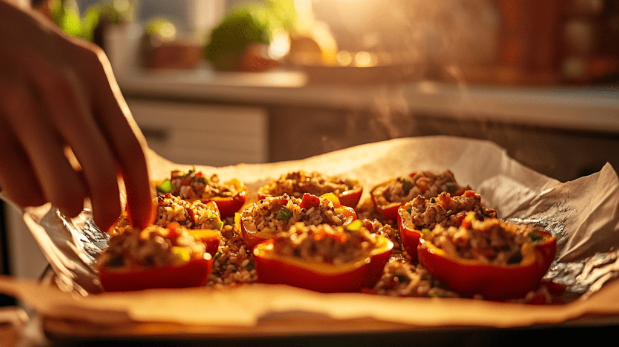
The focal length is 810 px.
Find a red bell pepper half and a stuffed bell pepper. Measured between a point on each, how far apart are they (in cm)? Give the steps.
Red bell pepper half: pixel (489, 272), depth ~ 50.3 cm
Stuffed bell pepper: pixel (488, 257), depth ~ 50.9 cm
Offset in the image plane ~ 0.9 cm
Depth offset = 50.9 - 50.3 = 0.6 cm
Straight-line distance = sqrt(offset in the image plane**2 + depth offset**2) = sqrt(0.9**2 + 0.6**2) = 1.1 cm
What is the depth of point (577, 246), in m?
0.556
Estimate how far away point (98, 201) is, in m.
0.457
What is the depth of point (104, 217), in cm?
46.3
